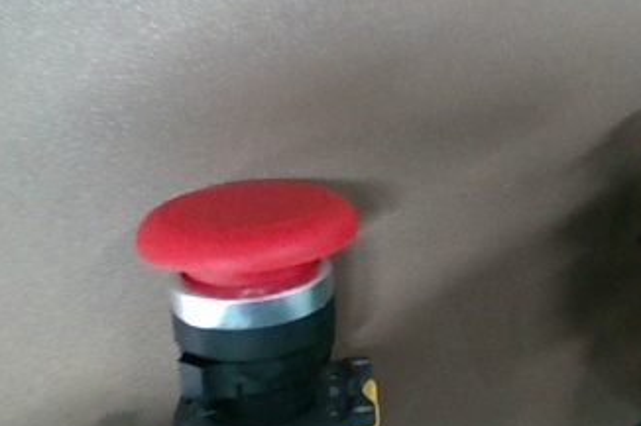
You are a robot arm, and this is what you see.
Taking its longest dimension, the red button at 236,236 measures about 4 centimetres.
